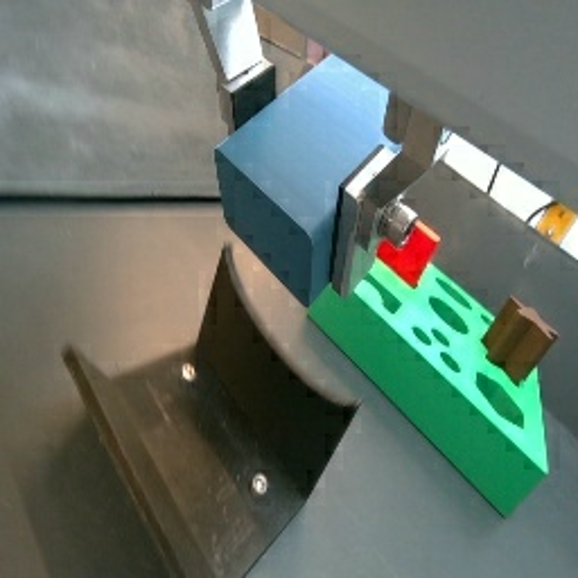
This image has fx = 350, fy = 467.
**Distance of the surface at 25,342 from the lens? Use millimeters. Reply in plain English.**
The distance from the camera to the surface at 25,342 is 218 mm.

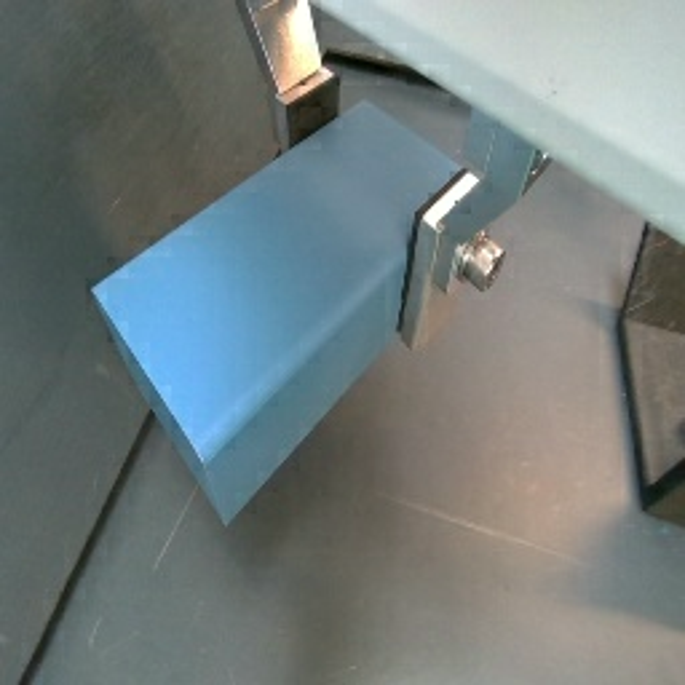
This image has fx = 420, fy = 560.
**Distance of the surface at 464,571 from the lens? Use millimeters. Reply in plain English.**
The distance from the camera to the surface at 464,571 is 160 mm.

